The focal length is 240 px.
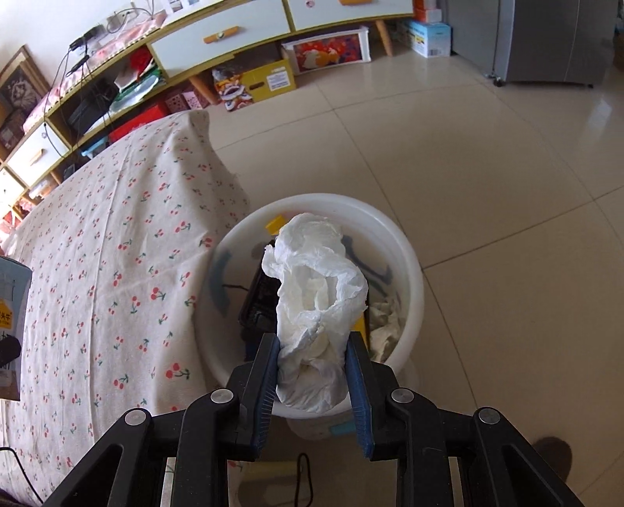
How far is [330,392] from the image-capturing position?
107 millimetres

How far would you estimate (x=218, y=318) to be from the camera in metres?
0.244

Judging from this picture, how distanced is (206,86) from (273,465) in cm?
119.5

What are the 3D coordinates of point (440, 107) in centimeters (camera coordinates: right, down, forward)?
(41.5, -49.3, 75.5)

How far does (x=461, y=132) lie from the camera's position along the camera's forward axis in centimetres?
68.6

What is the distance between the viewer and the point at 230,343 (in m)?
0.246

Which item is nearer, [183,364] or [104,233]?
[183,364]

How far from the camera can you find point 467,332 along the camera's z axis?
0.451 meters

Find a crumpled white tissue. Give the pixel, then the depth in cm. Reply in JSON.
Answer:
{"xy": [318, 309], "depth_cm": 11.6}

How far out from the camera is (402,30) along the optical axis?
965 millimetres

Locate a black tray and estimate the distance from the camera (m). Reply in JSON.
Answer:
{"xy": [260, 300], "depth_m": 0.232}

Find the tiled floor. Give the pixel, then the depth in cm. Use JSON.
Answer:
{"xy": [488, 176], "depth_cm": 59.9}

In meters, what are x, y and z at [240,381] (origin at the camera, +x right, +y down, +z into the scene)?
(-0.024, 0.040, 0.086)

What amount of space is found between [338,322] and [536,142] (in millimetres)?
954

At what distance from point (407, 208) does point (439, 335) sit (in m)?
0.283

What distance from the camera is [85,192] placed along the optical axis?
352 mm

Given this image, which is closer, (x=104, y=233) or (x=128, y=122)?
(x=104, y=233)

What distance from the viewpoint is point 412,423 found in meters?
0.063

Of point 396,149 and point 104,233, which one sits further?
point 396,149

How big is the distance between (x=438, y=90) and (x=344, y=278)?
1014 mm

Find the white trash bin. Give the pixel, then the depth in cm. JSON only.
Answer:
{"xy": [413, 280], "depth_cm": 19.7}
